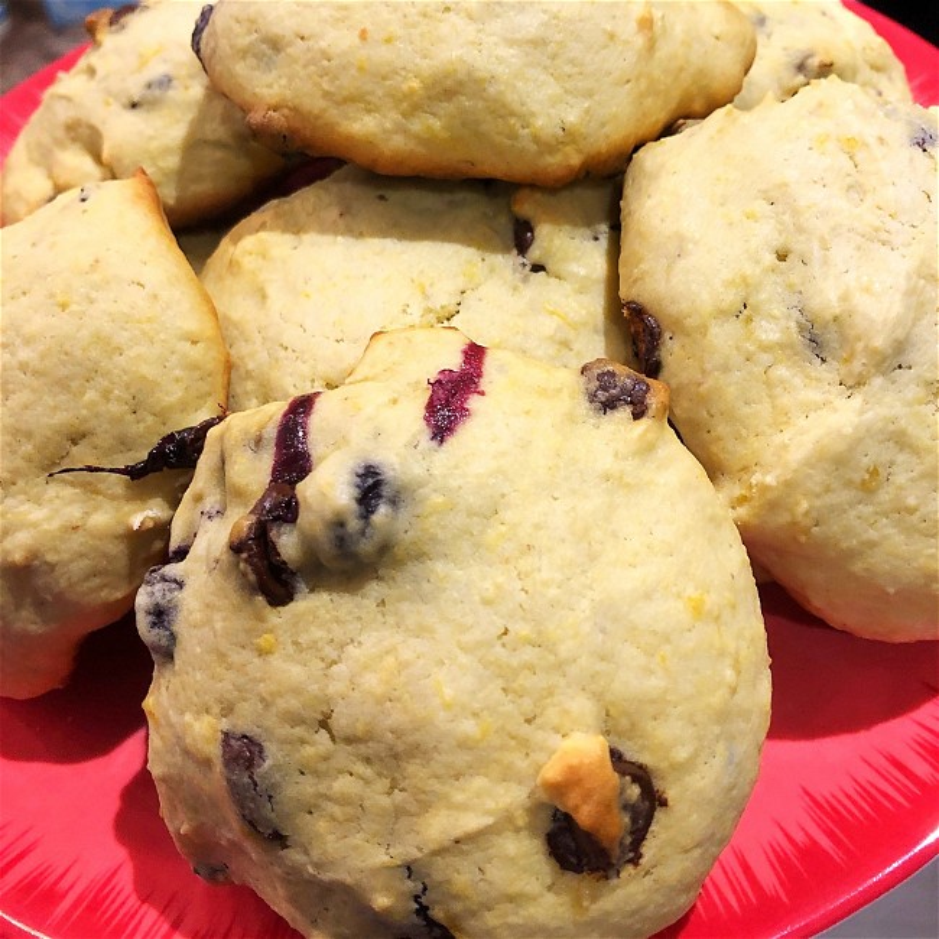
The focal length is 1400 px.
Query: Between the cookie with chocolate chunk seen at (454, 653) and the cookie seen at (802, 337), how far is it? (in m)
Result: ~0.059 m
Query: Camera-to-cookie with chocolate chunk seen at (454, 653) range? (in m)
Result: That's 0.155 m.
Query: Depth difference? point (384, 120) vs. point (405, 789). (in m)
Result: Close to 0.028 m.
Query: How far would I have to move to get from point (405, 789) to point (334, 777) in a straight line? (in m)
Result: Best guess: 0.009 m.
